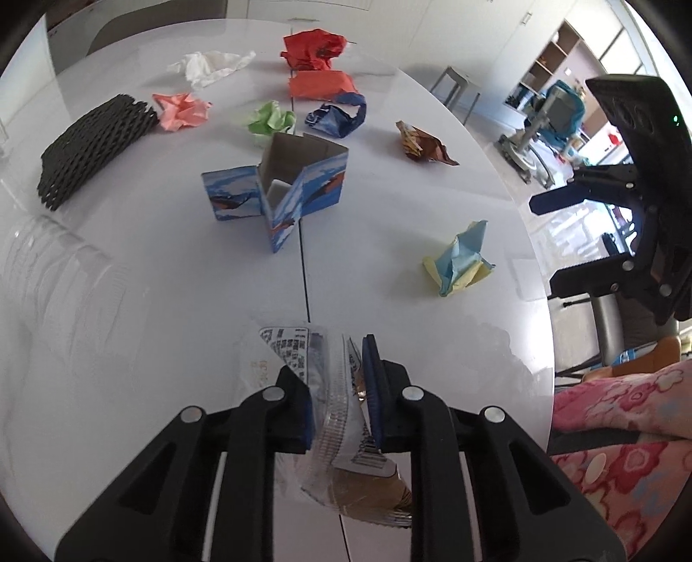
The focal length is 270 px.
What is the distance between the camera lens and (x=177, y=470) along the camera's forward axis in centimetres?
4.3

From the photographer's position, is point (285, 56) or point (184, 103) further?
point (285, 56)

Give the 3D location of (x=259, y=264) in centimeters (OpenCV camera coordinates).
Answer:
(-4.8, -1.0, 15.2)

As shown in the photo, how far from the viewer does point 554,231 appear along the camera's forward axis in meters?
1.593

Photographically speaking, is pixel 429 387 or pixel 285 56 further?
pixel 285 56

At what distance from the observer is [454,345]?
0.163m

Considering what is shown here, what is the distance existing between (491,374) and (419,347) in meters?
0.066

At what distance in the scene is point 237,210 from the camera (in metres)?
0.150

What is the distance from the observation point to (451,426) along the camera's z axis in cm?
6.1

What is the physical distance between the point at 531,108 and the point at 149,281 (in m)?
2.870

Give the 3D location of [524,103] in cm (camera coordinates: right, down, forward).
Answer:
(184.4, -179.0, 173.7)

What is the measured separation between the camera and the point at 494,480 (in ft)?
0.143

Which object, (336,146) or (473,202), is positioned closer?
(336,146)

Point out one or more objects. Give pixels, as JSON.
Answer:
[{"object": "clear plastic wrapper", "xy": [333, 415]}]

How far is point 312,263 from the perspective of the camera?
0.160 metres

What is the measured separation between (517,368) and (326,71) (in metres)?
0.331

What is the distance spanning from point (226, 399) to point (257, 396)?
6.2 cm

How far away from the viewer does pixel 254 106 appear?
0.206 meters
